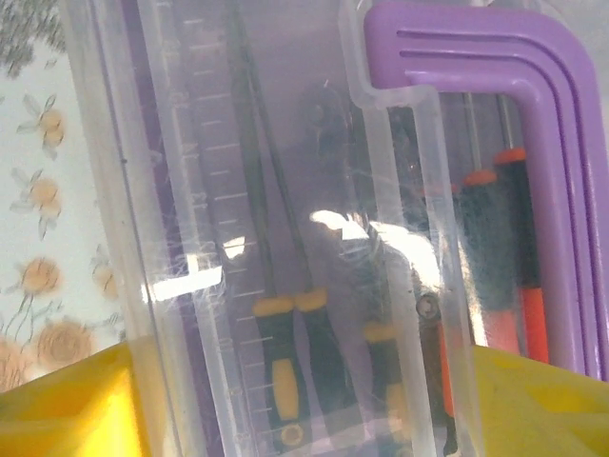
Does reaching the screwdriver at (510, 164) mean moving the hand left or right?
right
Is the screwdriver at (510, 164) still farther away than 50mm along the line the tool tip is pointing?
yes
